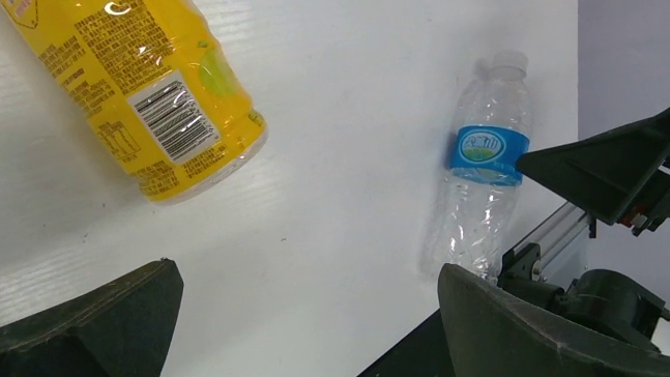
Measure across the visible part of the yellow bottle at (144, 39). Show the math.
Physical size ≈ 6.1 cm
Edge pixels: (69, 94), (193, 5)
Size in pixels = √((193 - 69)² + (94 - 5)²) = 153 px
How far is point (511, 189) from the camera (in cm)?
40.9
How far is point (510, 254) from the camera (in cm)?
54.7
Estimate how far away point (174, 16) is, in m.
0.17
